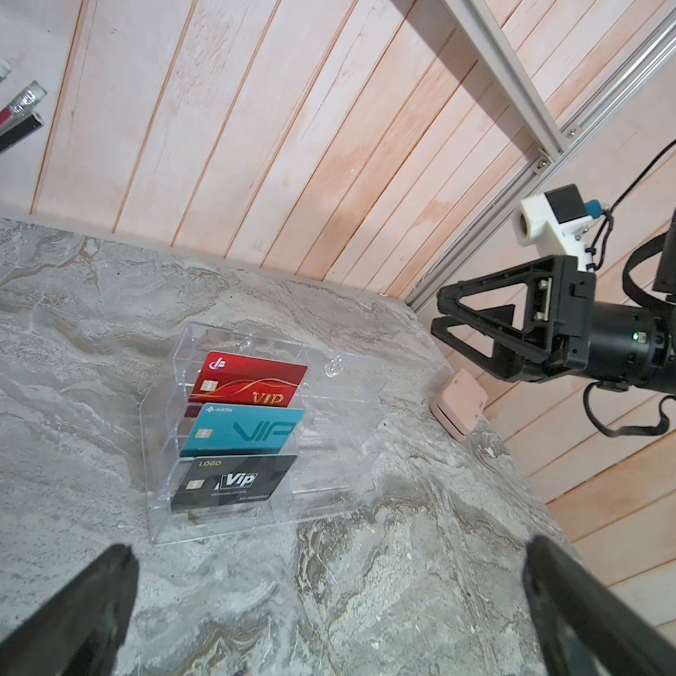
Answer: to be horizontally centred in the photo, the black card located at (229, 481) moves right.
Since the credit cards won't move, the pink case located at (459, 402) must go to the left in the image to meet it.
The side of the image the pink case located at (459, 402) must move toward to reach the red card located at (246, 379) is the left.
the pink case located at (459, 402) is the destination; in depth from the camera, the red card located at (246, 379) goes farther
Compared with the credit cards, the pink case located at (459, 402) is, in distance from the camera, farther.
